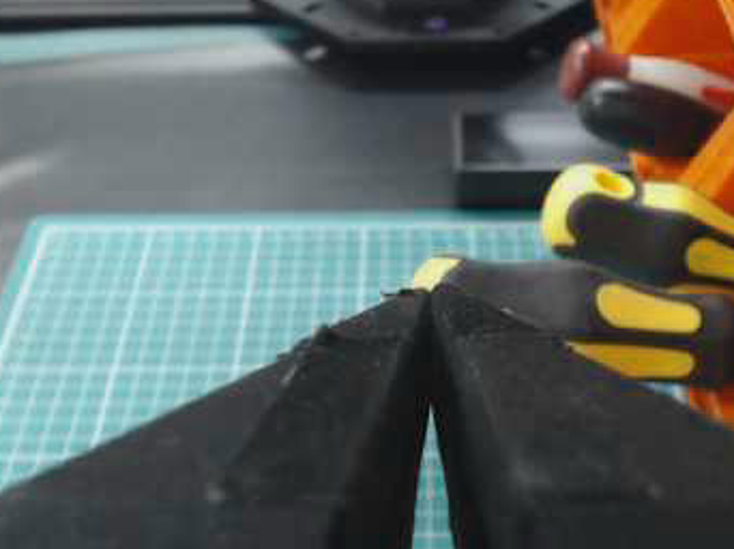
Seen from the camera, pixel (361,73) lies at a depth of 29.4 inches.
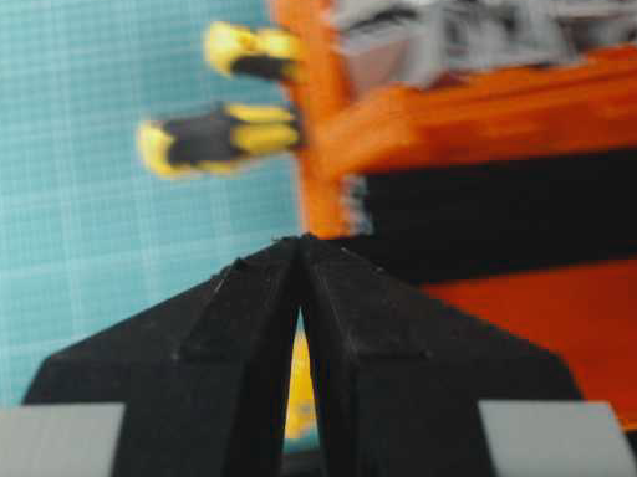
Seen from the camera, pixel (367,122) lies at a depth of 10.3 inches.
